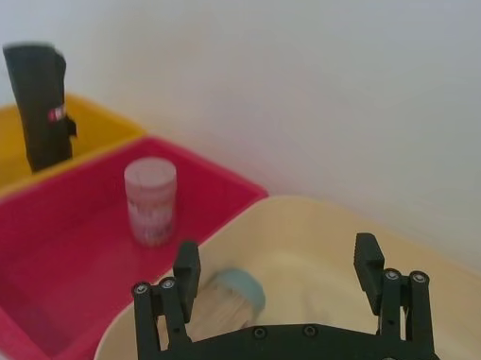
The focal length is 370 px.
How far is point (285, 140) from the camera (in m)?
0.446
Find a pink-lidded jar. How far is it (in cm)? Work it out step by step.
Position in the image: (150, 178)
Opposite edges: (150, 157), (150, 246)
Size in the image = 246 - 157 = 89 px
True size ≈ 9.0 cm
Depth = focal length × true size / size in the image = 370 × 9.0 / 89 = 37.4 cm
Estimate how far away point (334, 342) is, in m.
0.109
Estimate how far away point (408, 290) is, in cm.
14.9
